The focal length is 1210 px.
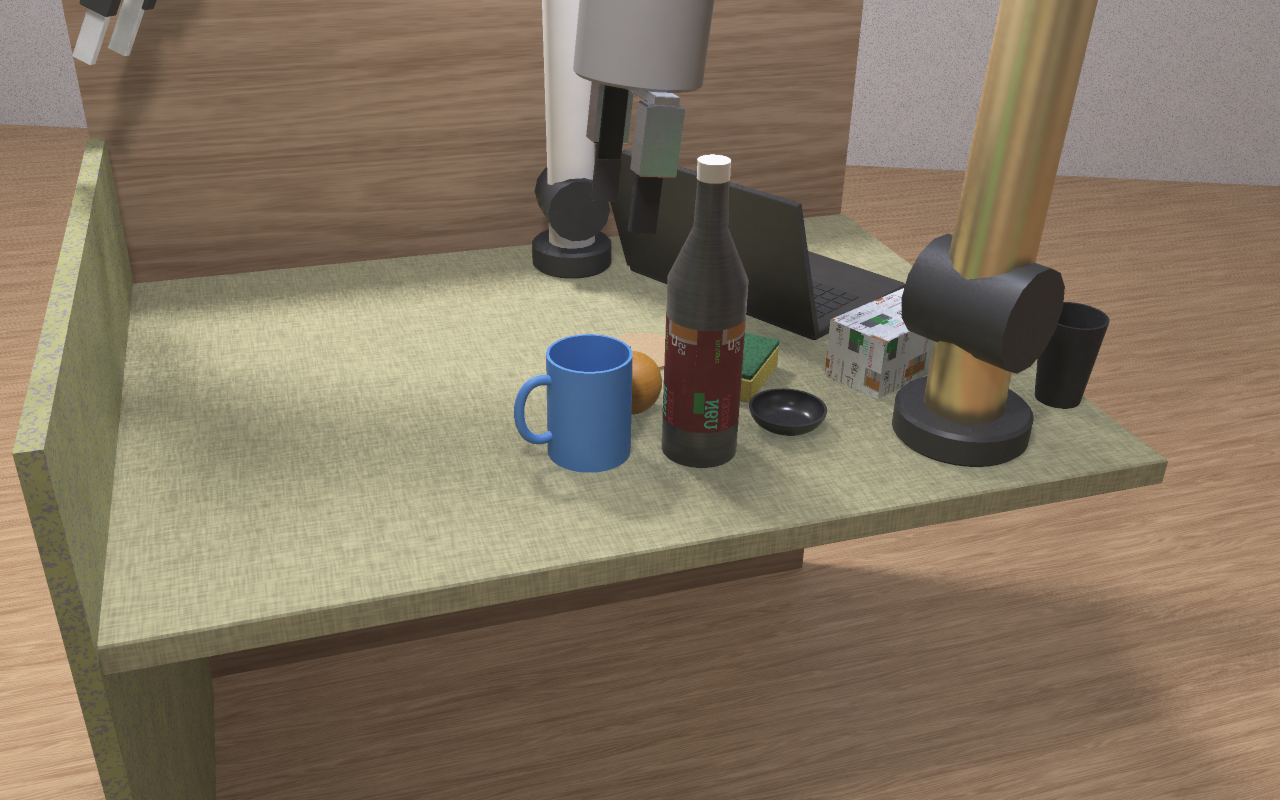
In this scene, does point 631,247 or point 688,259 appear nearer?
point 688,259

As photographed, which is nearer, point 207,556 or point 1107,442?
point 207,556

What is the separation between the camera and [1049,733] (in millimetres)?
1846

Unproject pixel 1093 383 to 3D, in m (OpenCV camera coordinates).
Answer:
(1.068, -0.039, 2.850)

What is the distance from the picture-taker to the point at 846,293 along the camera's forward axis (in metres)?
1.541

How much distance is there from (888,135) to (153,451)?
3.410 meters

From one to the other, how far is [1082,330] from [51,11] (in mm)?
4098

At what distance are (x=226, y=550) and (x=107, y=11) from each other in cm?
61.9

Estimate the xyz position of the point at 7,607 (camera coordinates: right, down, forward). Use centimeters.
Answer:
(-107.2, 35.2, 205.1)

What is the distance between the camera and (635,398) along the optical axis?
4.090ft

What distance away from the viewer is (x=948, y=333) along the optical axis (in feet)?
3.843

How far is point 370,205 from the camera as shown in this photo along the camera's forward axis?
1630mm

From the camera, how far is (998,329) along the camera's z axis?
3.687ft

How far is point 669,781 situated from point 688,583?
0.448 metres

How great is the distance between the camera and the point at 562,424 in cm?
116.3

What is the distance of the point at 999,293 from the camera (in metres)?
1.126

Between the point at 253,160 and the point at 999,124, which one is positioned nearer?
the point at 999,124
